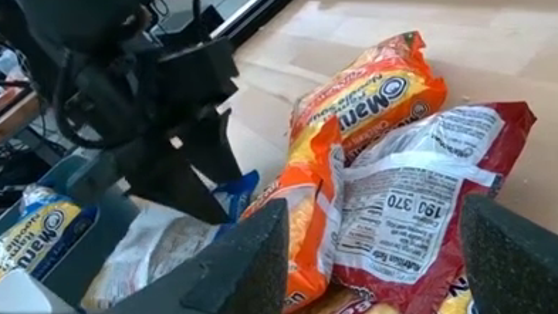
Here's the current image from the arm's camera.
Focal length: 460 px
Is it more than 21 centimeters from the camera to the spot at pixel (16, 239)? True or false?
True
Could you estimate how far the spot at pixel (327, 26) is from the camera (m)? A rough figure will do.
0.60
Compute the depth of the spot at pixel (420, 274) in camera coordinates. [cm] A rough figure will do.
18
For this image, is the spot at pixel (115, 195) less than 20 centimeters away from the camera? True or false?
False
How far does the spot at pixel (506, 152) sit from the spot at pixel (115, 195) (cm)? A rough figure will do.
37
